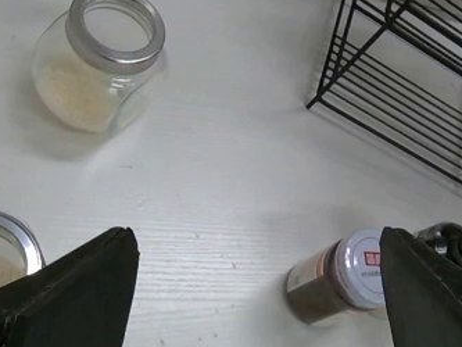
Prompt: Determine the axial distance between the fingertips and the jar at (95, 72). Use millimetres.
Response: About 220 millimetres, forward only.

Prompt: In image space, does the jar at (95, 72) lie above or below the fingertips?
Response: In the 2D image, the jar at (95, 72) is above the fingertips.

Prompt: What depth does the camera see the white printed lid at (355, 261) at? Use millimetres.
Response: I'd say 408 millimetres.

